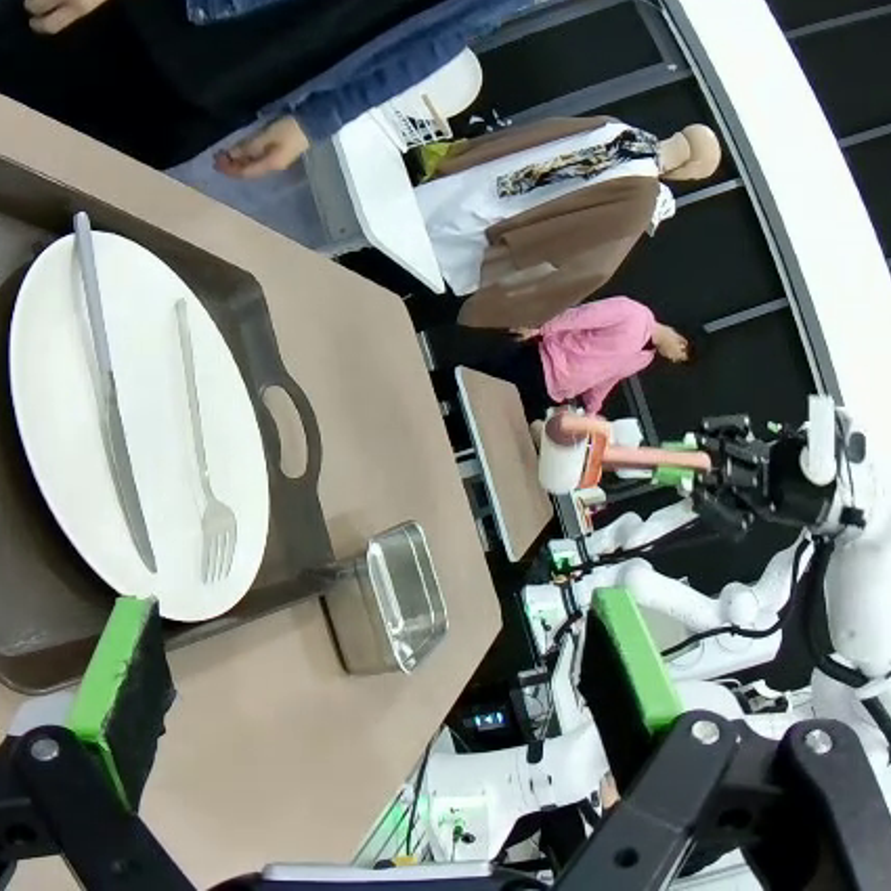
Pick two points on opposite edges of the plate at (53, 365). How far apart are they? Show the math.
Physical size ≈ 24.7 cm
Opposite edges: (63, 238), (214, 615)
Apparent size = sqrt((214 - 63)^2 + (615 - 238)^2) = 406 px
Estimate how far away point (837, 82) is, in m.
3.832
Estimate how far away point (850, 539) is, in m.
0.659
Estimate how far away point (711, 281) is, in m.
4.626
